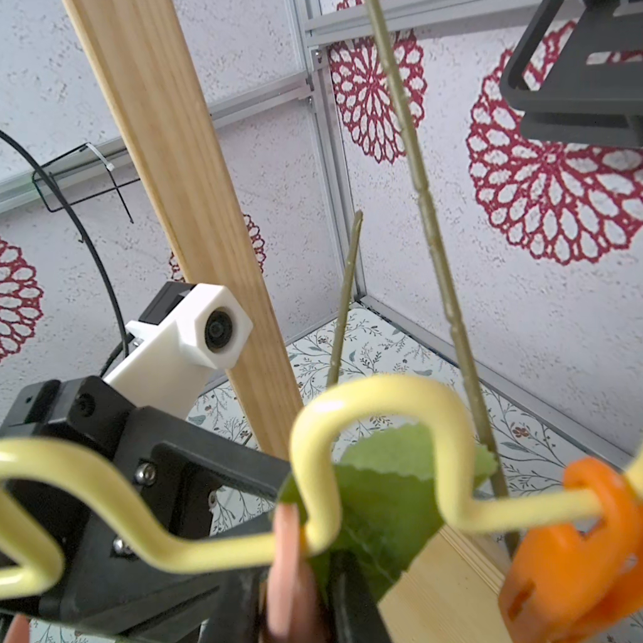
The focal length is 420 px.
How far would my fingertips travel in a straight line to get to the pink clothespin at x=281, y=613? ~0.018 m
